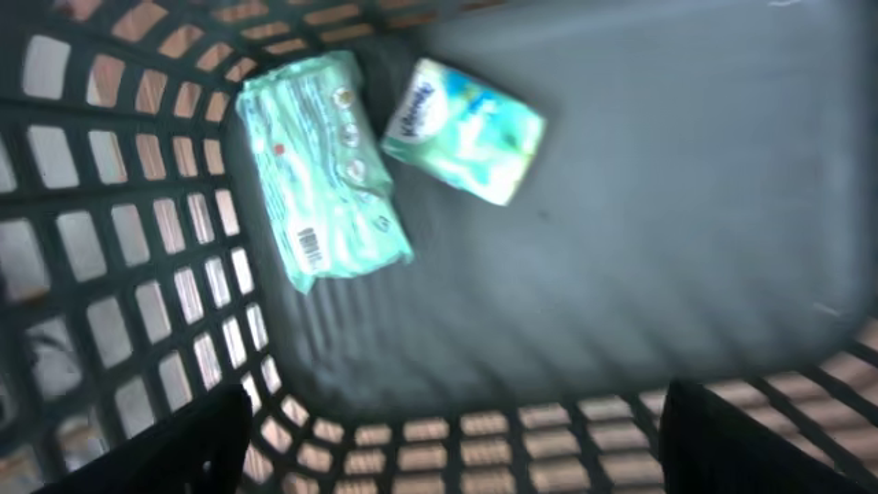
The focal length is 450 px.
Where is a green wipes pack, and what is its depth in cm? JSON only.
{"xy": [323, 163], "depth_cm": 24.5}
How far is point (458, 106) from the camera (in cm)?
23.1
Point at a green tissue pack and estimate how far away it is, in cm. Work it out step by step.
Position in the image: (464, 126)
Endpoints: (402, 101), (530, 165)
Size in the image = √((530 - 402)² + (165 - 101)²) = 143 px
Actual size ≈ 7.5 cm
Depth = focal length × actual size / size in the image = 450 × 7.5 / 143 = 23.6 cm
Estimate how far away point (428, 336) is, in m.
0.287
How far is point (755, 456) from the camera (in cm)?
6.5
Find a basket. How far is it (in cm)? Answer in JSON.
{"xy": [124, 275], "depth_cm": 18.5}
